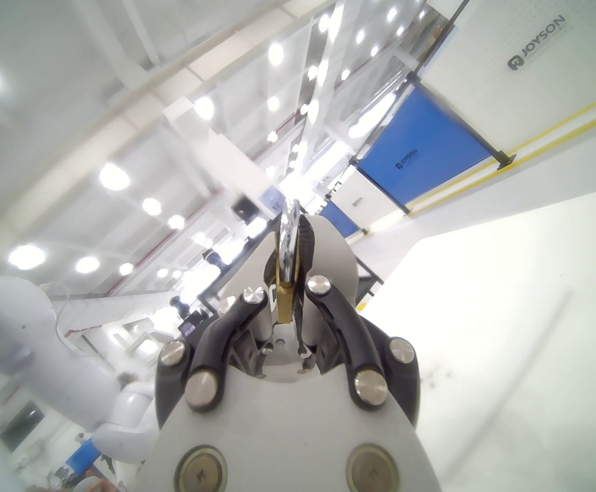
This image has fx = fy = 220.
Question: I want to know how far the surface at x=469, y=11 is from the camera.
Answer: 127.9 centimetres

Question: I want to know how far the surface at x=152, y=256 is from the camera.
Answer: 485.3 centimetres

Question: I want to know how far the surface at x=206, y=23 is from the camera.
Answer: 254.4 centimetres

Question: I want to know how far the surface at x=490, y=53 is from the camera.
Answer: 137.2 centimetres

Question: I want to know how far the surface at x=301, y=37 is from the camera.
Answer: 334.0 centimetres

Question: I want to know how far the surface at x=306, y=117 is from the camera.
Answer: 502.5 centimetres

